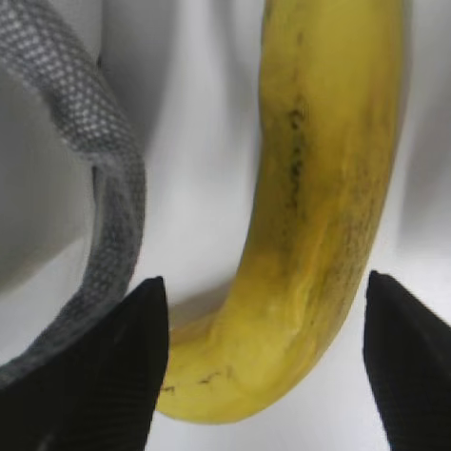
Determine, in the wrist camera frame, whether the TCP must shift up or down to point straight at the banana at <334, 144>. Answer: Up, in its own frame.
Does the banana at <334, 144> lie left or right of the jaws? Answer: I'd say right.
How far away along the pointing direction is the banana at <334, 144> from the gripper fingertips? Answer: Roughly 1.1 cm.
